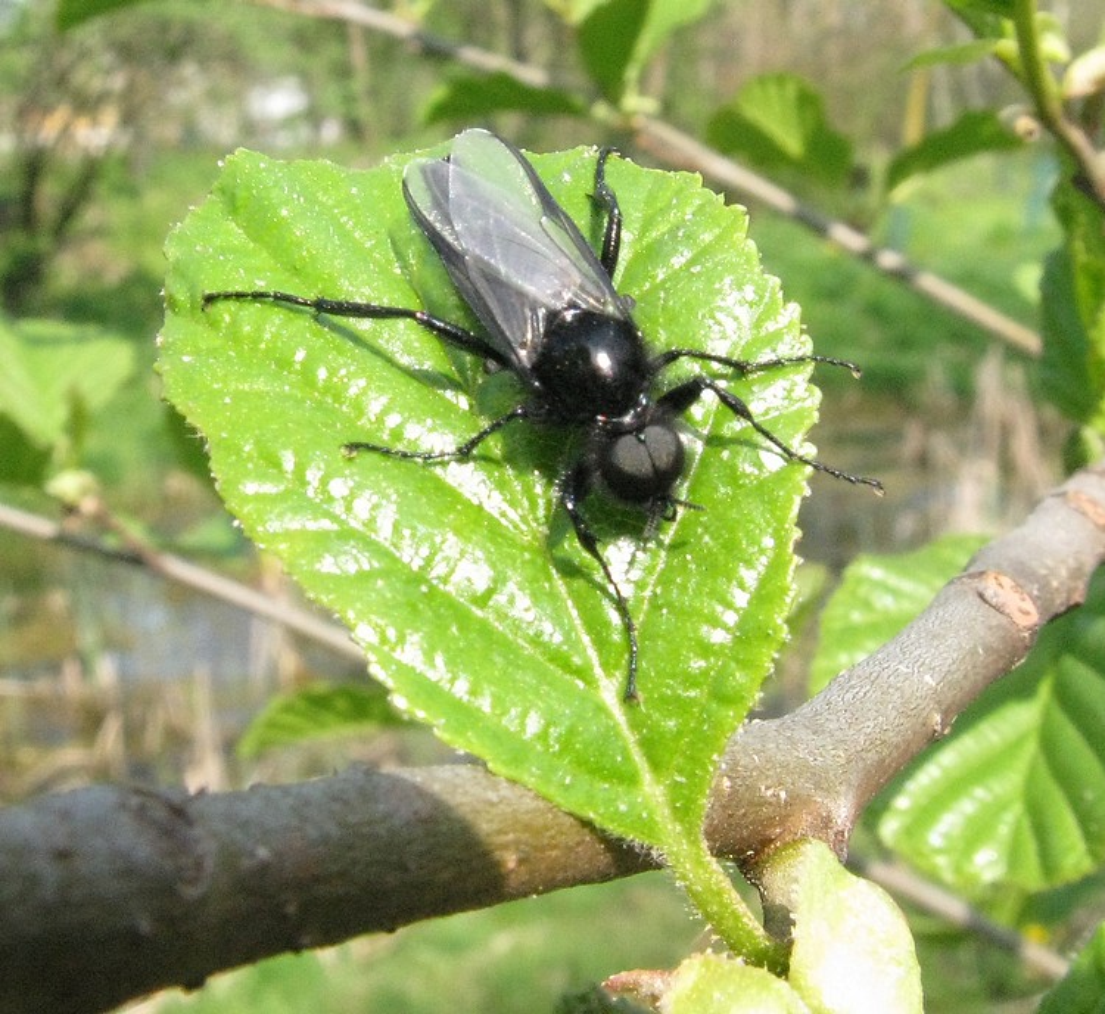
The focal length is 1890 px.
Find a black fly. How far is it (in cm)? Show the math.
Location: (557, 336)
Edge pixels: (416, 165), (681, 501)
Apparent span = √((681 - 416)² + (501 - 165)²) = 428 px
Real span ≈ 1.2 cm
Depth = focal length × real span / apparent span = 1890 × 1.2 / 428 = 5.3 cm
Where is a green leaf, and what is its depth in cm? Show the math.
Location: (485, 516)
Edge pixels: (214, 192), (732, 728)
Apparent span = √((732 - 214)² + (728 - 192)²) = 745 px
Real span ≈ 1.7 cm
Depth = focal length × real span / apparent span = 1890 × 1.7 / 745 = 4.3 cm
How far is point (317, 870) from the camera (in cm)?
3.4
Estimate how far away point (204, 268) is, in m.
0.045
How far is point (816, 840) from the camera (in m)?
0.038
